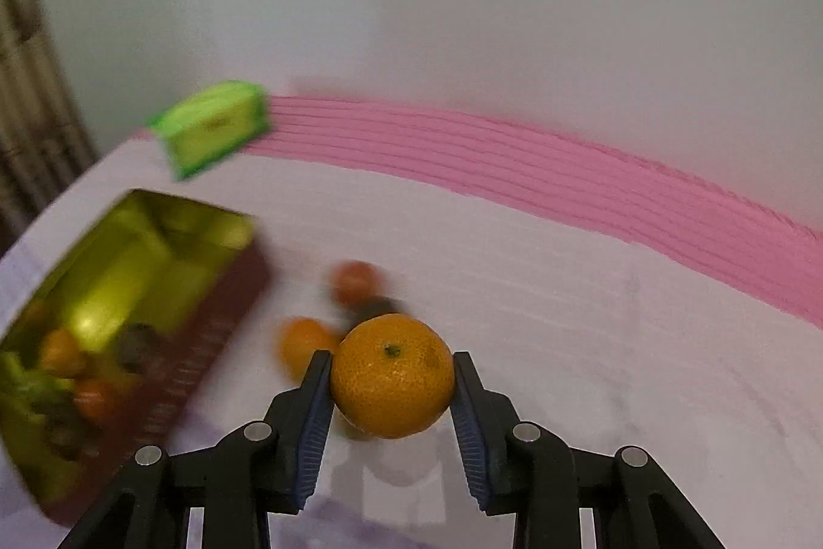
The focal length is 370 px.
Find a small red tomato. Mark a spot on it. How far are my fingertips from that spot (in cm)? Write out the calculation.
Where the fingertips would meet: pixel (392, 367), depth ~ 12.9 cm
Small red tomato: pixel (356, 281), depth ~ 21.9 cm
Forward = object depth - fingertip depth = 21.9 - 12.9 = 9.0 cm
Right of the fingertips ~ -2.1 cm
Down from the fingertips ~ -2.6 cm
Straight-line distance = sqrt(forward**2 + right**2 + down**2) = sqrt(9.0**2 + (-2.1)**2 + (-2.6)**2) = 9.6 cm
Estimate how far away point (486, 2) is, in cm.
30.3
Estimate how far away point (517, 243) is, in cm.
26.2
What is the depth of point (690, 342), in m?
0.19
